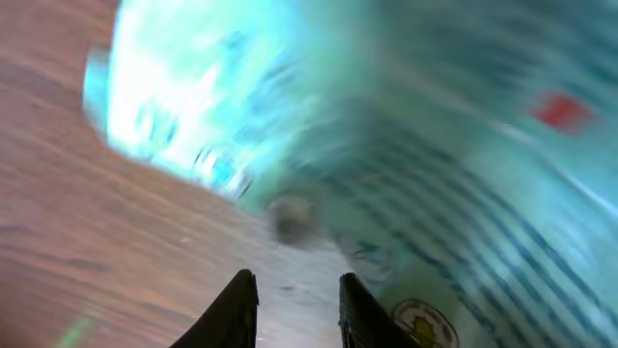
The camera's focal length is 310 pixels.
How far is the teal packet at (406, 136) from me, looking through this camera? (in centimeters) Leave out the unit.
7.6
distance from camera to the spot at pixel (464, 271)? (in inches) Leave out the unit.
3.5
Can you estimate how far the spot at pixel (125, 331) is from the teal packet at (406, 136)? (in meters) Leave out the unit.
0.196
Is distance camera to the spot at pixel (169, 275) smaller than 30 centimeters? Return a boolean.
True
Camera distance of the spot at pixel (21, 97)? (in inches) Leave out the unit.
4.3
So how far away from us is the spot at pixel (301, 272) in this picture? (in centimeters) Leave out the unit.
11.2
